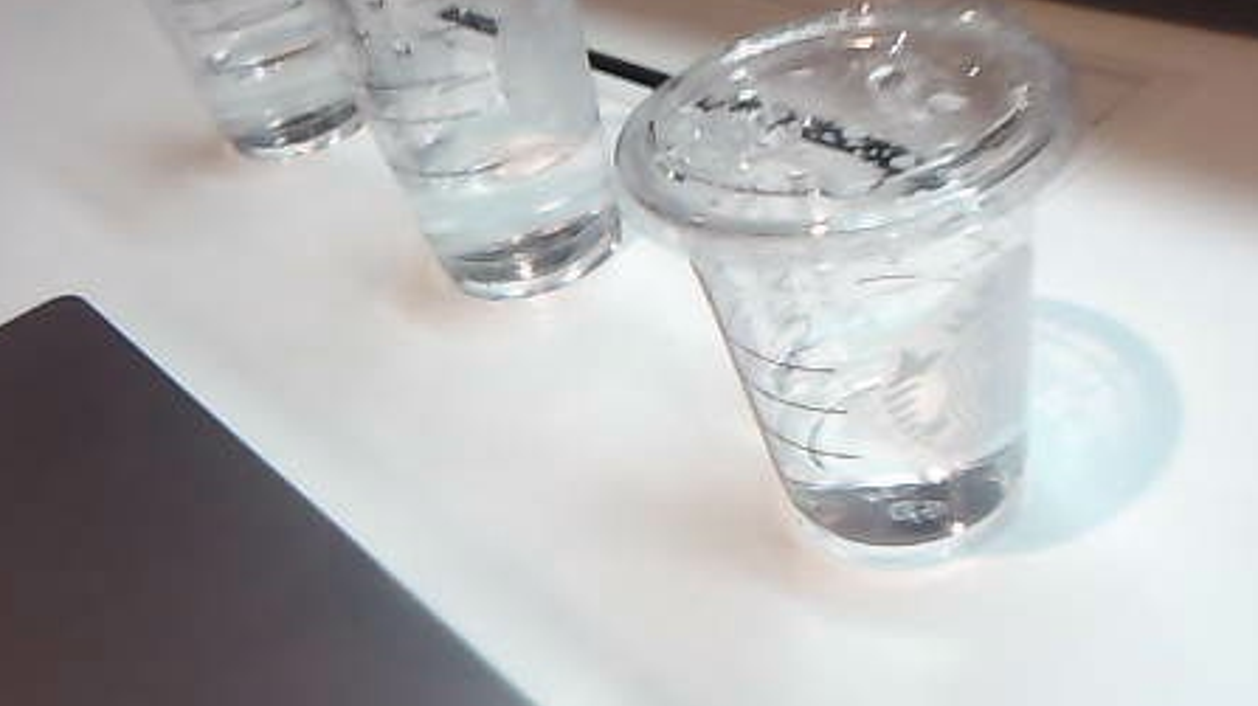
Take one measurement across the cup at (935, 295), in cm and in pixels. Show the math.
Physical size ≈ 11.7 cm
Endpoints: (792, 26), (1023, 460)
Size in the image = √((1023 − 792)² + (460 − 26)²) = 492 px
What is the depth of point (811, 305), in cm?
25.2
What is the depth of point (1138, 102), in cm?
46.9
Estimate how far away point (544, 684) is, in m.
0.29
